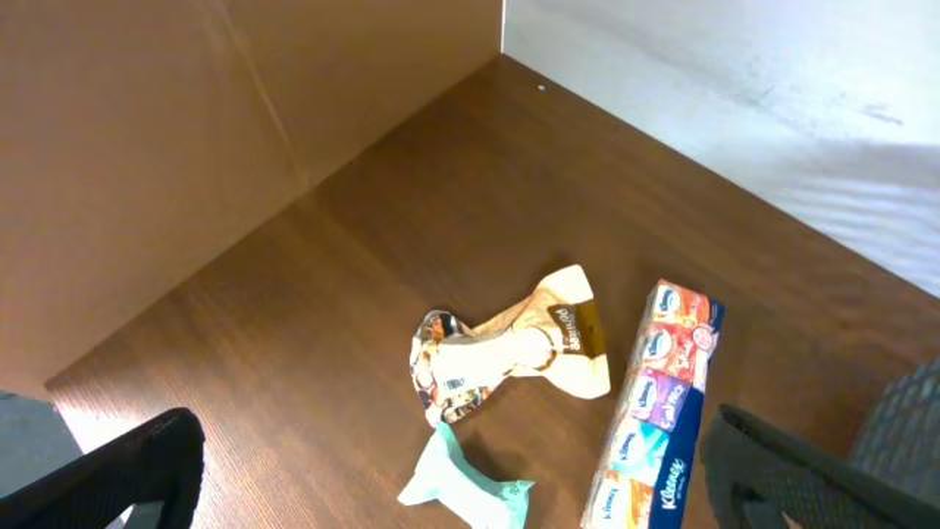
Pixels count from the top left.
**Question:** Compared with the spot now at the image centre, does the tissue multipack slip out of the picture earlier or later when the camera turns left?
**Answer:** earlier

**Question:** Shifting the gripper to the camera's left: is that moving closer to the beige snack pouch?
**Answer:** no

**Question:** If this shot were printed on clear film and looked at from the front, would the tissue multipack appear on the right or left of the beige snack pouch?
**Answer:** right

